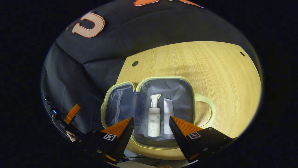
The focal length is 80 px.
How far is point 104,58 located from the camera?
0.468 meters

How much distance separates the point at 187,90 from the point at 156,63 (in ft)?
0.901

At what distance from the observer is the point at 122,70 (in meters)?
0.555

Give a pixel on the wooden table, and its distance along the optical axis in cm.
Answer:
(209, 70), 27.0 cm

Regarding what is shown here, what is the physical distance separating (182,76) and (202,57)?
19.0 centimetres

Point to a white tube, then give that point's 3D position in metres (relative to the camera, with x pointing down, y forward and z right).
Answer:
[167, 112], at (0.103, 0.241, 0.065)

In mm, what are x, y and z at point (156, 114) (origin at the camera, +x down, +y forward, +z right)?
(110, 244, 25)

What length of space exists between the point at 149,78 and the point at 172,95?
0.123 m

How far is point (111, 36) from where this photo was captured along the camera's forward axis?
0.315 metres

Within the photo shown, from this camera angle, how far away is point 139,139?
0.707ft

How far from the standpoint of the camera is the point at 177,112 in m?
0.245

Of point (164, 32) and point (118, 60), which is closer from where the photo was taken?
point (164, 32)

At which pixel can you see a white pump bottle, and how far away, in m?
(154,116), 0.238 m

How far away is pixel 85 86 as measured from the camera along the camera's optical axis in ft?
2.005

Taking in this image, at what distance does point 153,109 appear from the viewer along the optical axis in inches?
10.09

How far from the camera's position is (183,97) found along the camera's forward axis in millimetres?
248

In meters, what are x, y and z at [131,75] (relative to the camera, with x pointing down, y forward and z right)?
(-0.076, 0.479, -0.116)

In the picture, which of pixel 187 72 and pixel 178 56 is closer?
pixel 187 72

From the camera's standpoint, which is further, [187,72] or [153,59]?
[153,59]

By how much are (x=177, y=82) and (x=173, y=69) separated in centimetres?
12.3
